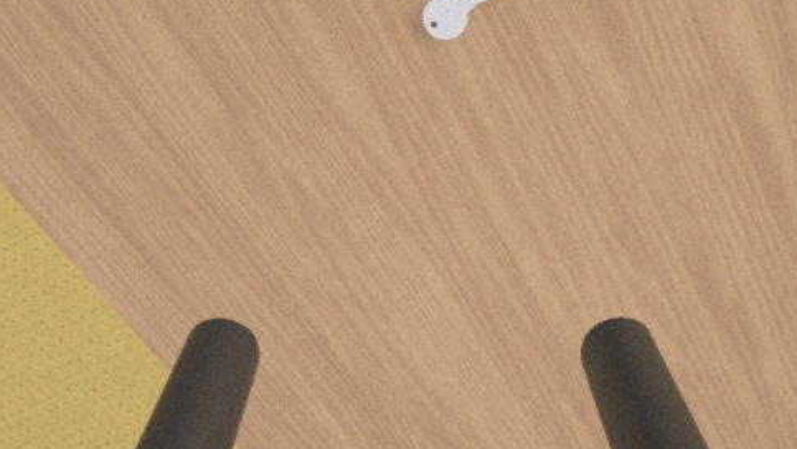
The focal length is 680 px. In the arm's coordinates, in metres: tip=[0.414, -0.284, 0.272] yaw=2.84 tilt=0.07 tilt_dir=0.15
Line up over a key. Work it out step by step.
Key: pixel (457, 9)
Where the gripper would land: (444, 4)
Error right in the image: about 0.007 m
Error up in the image: about -0.003 m
Image right, in the arm's axes = (cos(yaw), sin(yaw)) = (cos(2.84), sin(2.84)) = (-0.955, 0.297)
Image up, in the arm's axes = (-sin(yaw), cos(yaw)) = (-0.297, -0.955)
Move = error right * image right + error up * image up = 0.007 * (-0.955, 0.297) + (-0.003) * (-0.297, -0.955) = (-0.006, 0.005) m
Goal = tip + move = (0.414, -0.284) + (-0.006, 0.005) = (0.408, -0.279) m
Distance to move = sqrt((-0.006)^2 + 0.005^2) = 0.008 m
Lined up before moving (within 0.02 m)? 0.008 < 0.02, so yes
